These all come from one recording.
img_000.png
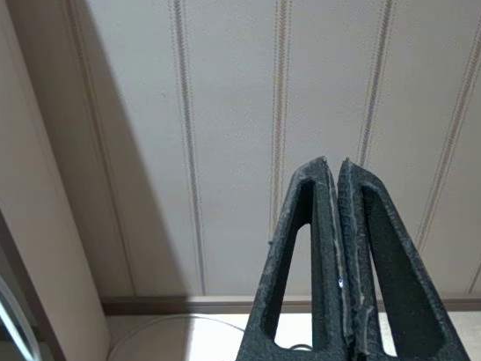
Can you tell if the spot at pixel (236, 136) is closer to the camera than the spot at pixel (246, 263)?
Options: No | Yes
Yes

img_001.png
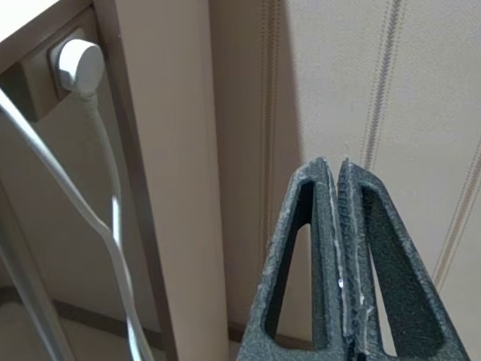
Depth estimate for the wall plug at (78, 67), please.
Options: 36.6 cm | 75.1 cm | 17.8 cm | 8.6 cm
36.6 cm

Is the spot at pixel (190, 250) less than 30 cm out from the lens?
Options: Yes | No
No

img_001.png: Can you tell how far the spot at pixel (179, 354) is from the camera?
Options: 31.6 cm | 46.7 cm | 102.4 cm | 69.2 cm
69.2 cm

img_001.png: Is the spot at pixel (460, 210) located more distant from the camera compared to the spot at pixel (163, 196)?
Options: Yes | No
Yes

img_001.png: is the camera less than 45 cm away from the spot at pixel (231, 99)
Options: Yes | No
No

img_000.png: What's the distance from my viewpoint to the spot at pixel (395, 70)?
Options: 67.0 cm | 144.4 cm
67.0 cm

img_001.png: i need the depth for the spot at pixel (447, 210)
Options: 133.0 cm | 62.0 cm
62.0 cm

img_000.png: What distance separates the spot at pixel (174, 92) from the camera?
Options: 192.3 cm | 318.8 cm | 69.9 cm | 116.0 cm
69.9 cm

